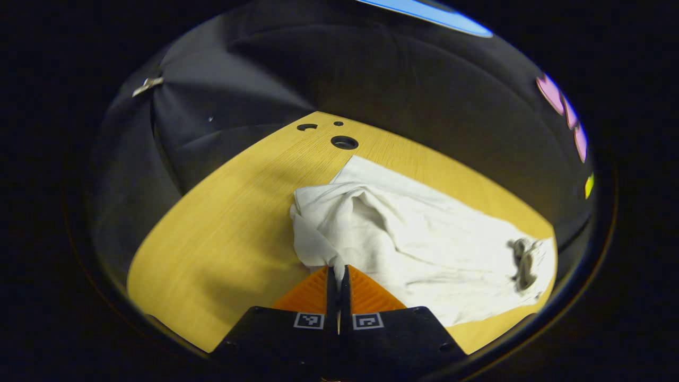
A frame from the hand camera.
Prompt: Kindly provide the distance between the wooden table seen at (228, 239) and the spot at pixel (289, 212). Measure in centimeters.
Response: about 7.8 centimeters

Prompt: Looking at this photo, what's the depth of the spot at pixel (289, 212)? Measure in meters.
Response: about 0.186 meters

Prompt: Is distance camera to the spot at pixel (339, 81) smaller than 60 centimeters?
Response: yes

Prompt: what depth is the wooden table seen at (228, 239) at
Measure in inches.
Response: about 5.8 inches

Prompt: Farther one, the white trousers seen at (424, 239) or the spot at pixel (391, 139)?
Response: the spot at pixel (391, 139)

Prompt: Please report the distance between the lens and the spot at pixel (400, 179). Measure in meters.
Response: about 0.254 meters

